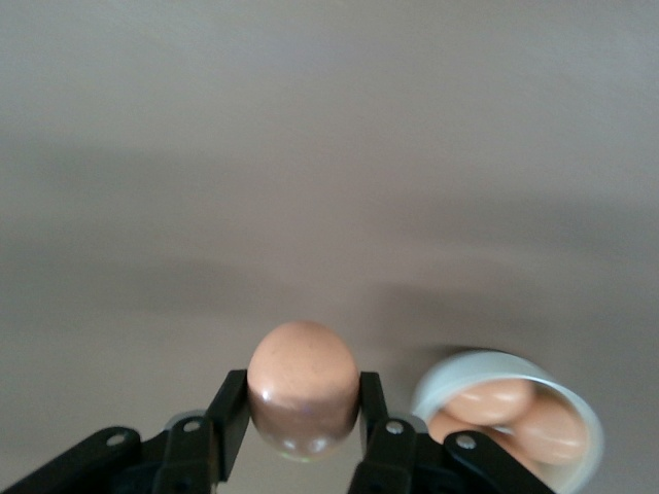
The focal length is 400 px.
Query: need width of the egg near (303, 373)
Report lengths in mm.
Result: 40
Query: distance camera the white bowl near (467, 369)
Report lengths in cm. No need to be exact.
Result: 27
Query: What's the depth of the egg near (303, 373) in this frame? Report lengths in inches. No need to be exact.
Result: 6
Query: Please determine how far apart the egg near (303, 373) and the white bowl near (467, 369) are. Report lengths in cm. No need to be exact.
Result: 17
